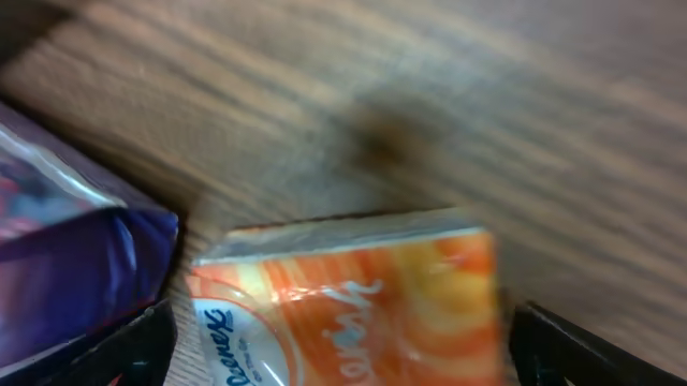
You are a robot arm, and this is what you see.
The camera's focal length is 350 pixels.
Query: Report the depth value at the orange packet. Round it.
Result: 8 centimetres.
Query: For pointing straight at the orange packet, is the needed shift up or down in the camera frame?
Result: Up.
